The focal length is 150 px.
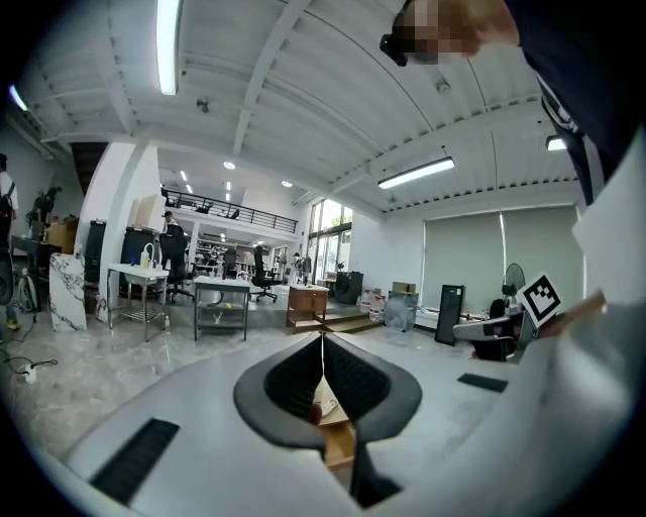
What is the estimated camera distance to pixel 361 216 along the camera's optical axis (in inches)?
189.64

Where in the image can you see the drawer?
(338, 442)

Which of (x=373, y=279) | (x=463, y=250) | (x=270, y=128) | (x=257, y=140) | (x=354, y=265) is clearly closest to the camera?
(x=270, y=128)

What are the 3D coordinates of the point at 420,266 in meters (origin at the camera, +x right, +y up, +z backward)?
(2.289, -0.127, -3.252)

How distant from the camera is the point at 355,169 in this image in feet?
7.895

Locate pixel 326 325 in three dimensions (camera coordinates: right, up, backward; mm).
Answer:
(68, -1144, -2582)

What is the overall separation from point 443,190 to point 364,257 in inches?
107.39

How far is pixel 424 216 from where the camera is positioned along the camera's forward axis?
3.290 metres

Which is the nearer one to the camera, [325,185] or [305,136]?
[305,136]

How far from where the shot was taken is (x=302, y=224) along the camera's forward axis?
623.7 cm

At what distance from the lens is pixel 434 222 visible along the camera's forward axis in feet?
10.489

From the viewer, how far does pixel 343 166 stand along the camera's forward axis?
236.2 cm

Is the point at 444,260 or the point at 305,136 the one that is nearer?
the point at 305,136

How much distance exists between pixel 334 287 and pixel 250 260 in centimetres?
249.3

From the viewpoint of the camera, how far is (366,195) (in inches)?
130.01

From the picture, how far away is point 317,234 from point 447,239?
4604mm

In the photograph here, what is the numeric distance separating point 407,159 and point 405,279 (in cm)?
264.6

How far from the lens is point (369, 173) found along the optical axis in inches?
85.75
